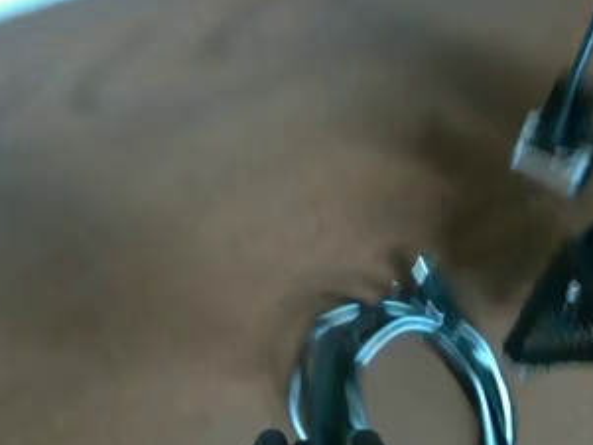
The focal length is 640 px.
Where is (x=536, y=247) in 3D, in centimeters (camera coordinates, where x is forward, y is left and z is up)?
(46.2, -17.6, -1.8)

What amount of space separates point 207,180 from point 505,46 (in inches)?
11.65

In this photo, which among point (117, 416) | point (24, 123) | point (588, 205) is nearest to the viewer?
point (117, 416)

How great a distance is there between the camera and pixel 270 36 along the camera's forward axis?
0.52 metres

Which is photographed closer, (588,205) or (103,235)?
(103,235)

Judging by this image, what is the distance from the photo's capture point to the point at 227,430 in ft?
1.22

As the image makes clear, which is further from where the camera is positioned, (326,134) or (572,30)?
(572,30)

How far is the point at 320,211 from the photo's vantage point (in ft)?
1.48

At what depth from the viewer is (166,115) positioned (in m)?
0.47

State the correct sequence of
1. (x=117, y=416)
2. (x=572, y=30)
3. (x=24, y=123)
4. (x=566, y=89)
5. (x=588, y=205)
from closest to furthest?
(x=566, y=89) < (x=117, y=416) < (x=24, y=123) < (x=588, y=205) < (x=572, y=30)

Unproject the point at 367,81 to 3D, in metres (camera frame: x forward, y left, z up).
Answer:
(0.515, -0.057, 0.113)

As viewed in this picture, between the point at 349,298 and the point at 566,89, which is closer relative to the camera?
the point at 566,89

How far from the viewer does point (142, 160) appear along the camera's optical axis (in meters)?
0.45

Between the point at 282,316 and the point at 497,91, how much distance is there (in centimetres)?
27.3

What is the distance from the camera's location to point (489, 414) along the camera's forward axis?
0.39m

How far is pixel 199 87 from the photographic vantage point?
489mm

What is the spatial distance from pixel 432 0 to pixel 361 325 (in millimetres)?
321

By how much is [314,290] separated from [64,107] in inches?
8.70

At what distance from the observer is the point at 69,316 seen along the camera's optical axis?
390 mm

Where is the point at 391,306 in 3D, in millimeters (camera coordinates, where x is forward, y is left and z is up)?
(421, -63, -55)

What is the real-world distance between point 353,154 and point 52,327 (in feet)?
0.78

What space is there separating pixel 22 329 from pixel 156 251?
9.2 cm

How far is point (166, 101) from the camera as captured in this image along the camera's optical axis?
478 millimetres
